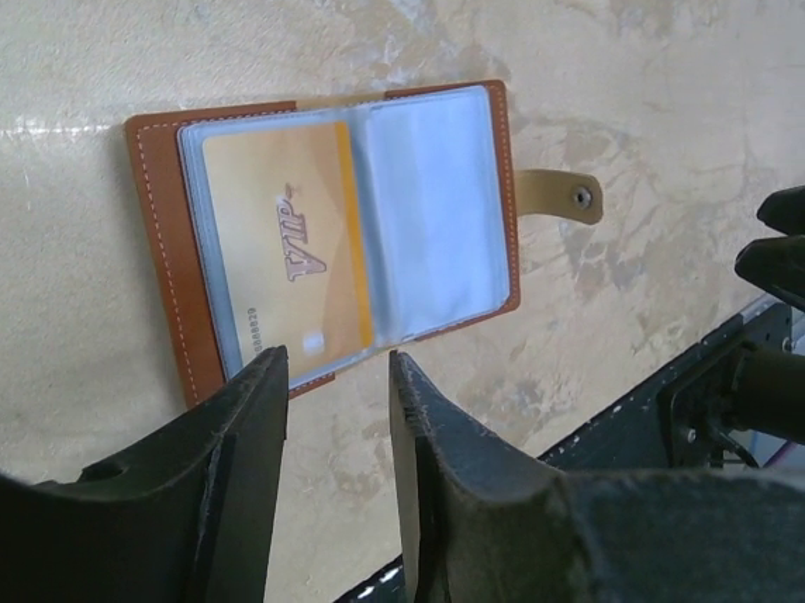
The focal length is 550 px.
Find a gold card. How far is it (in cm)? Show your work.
Location: (294, 245)
Opposite edges: (274, 131), (309, 372)
Apparent span = √((309 − 274)² + (372 − 131)²) = 244 px
Physical span ≈ 8.4 cm
Distance = focal length × physical span / apparent span = 550 × 8.4 / 244 = 18.9 cm
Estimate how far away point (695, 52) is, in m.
0.350
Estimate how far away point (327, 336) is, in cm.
20.0
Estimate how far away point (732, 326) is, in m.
0.427
